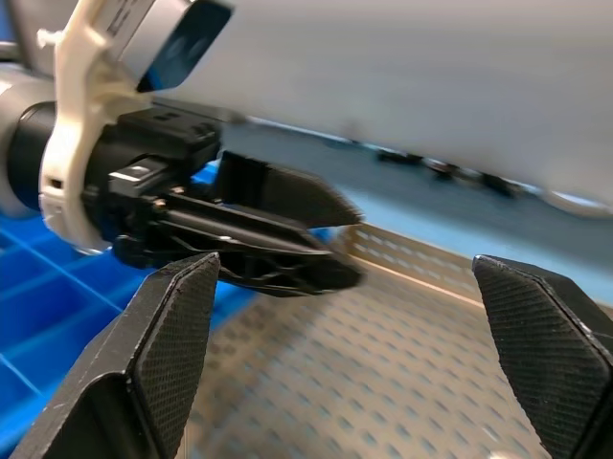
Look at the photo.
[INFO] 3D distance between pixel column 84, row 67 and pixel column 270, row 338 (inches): 7.8
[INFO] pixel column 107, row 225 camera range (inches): 5.8
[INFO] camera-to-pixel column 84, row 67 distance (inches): 4.9
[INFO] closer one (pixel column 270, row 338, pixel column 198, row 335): pixel column 198, row 335
